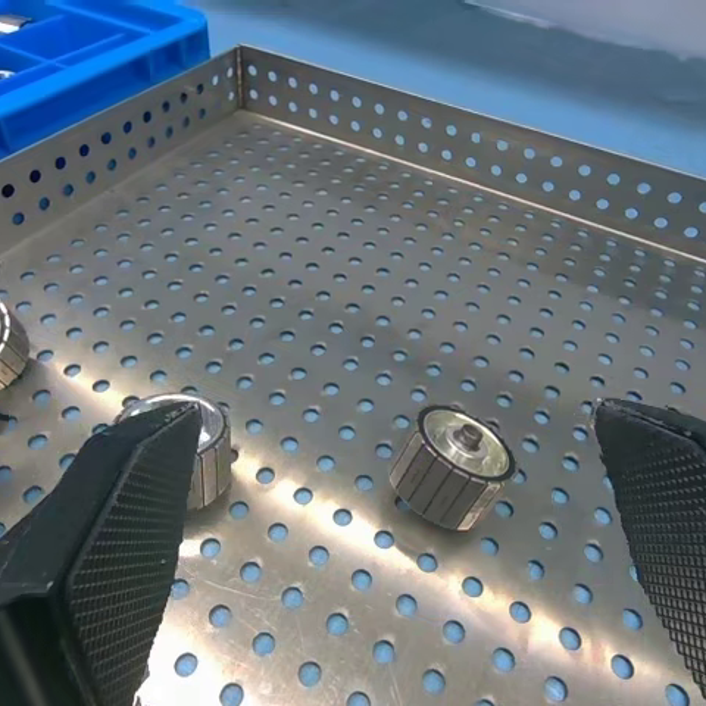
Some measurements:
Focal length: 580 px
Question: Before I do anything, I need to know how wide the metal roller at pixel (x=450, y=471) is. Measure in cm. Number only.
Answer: 3.3

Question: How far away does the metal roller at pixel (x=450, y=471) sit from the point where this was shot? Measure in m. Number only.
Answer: 0.183

